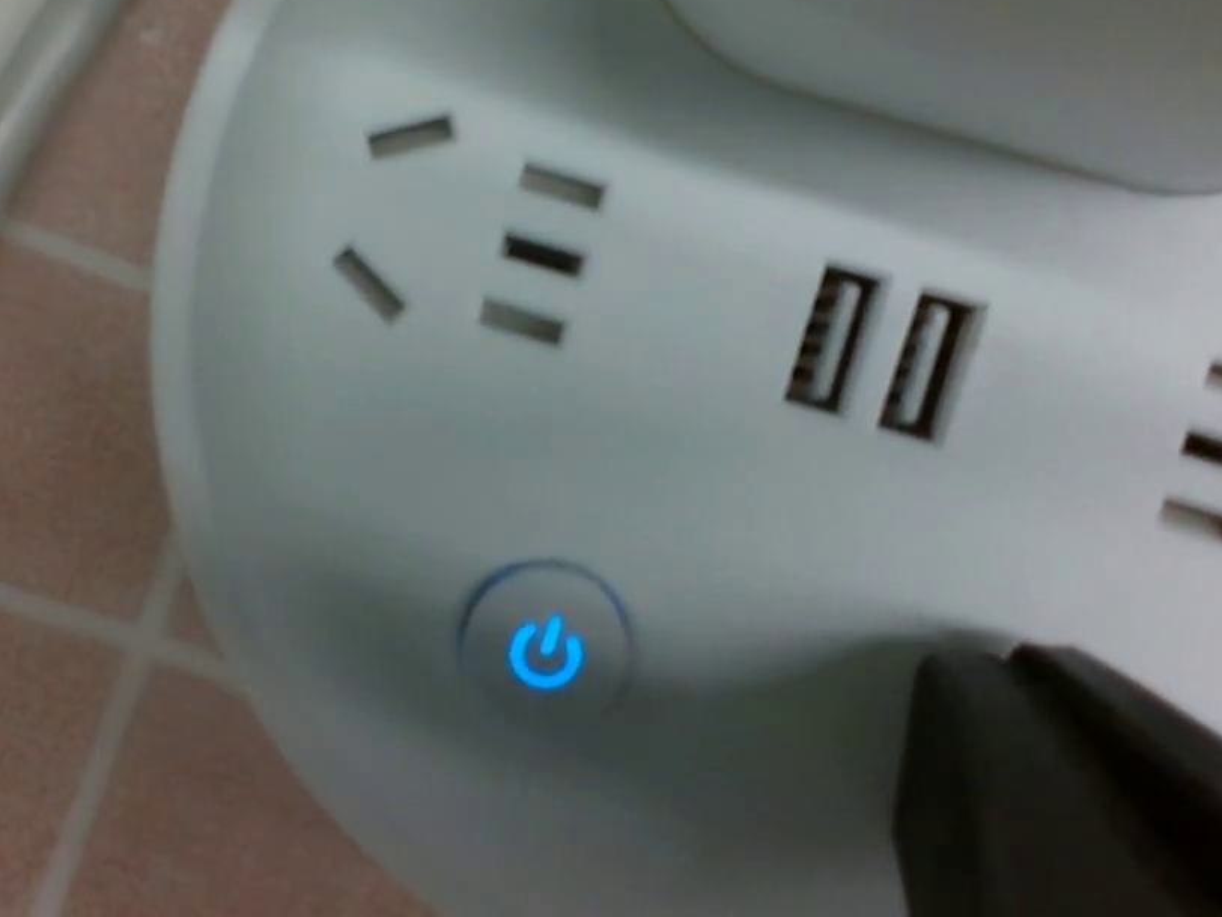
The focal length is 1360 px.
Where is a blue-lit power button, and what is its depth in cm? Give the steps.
Location: (544, 633)
Edges: (461, 637), (628, 637)
Span in the image = 628 - 461 = 167 px
True span ≈ 1.5 cm
Distance from the camera = focal length · true span / span in the image = 1360 · 1.5 / 167 = 12.2 cm
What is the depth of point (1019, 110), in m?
0.107
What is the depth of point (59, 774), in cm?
16.0
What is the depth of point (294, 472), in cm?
12.6
